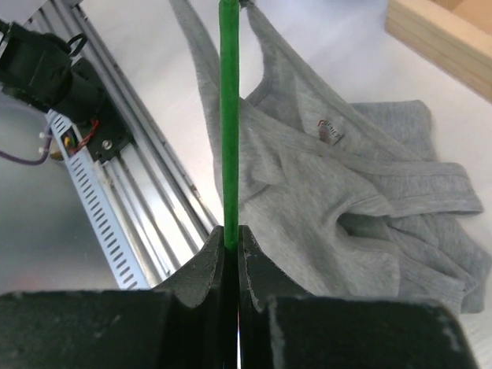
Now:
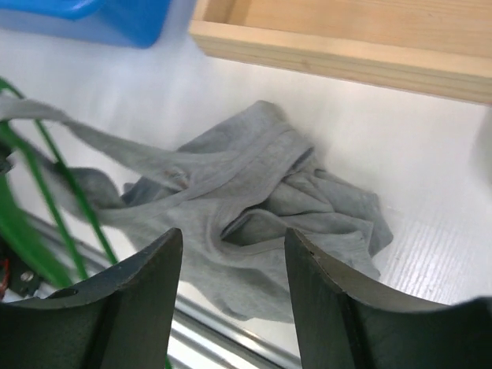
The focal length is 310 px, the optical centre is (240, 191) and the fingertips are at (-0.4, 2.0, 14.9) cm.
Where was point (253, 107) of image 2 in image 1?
[409, 104]
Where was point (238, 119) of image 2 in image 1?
[384, 107]
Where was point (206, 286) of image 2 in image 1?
[266, 245]
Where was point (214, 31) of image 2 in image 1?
[418, 5]
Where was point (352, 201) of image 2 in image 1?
[462, 249]
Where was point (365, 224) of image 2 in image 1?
[469, 279]
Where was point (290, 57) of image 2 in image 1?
[484, 72]
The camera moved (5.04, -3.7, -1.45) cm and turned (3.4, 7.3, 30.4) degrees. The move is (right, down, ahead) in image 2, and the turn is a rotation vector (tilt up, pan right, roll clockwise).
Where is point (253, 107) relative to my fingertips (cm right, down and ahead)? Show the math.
In image 1: (409, 104)
Lens distortion: small
With the camera's turn undone = (409, 104) rotated by (-3.4, -7.3, -30.4) degrees = (303, 68)
Parallax in x = 303 - 253 = 50 px
Pixels from centre = 303 - 240 = 63 px
Depth = (focal length × move right - pixels from centre × move ahead) / parallax = (310 × 5.04 - 63 × (-1.45)) / 50 = (1562.4 - (-91.35)) / 50 = 1653.75 / 50 = 33.1 cm
Right of the camera = (x - centre x) × depth / focal length = (253 - 240) × 33.1 / 310 = 1.4 cm
Down from the camera = (y - centre y) × depth / focal length = (107 - 191) × 33.1 / 310 = -9.0 cm
From the fingertips = (right, down, depth) - fingertips = (1.4, -9.0, 33.1) - (-0.4, 2.0, 14.9) = (1.8, -11.0, 18.2) cm
Would the fingertips close on that exact spot? no
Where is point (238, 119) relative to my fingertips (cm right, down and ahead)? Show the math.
In image 1: (384, 107)
Lens distortion: small
With the camera's turn undone = (384, 107) rotated by (-3.4, -7.3, -30.4) degrees = (285, 81)
Parallax in x = 285 - 238 = 47 px
Pixels from centre = 285 - 240 = 45 px
Depth = (focal length × move right - pixels from centre × move ahead) / parallax = (310 × 5.04 - 45 × (-1.45)) / 47 = (1562.4 - (-65.25)) / 47 = 1627.65 / 47 = 34.6 cm
Right of the camera = (x - centre x) × depth / focal length = (238 - 240) × 34.6 / 310 = -0.2 cm
Down from the camera = (y - centre y) × depth / focal length = (119 - 191) × 34.6 / 310 = -8.0 cm
From the fingertips = (right, down, depth) - fingertips = (-0.2, -8.0, 34.6) - (-0.4, 2.0, 14.9) = (0.2, -10.0, 19.7) cm
Would the fingertips close on that exact spot? no
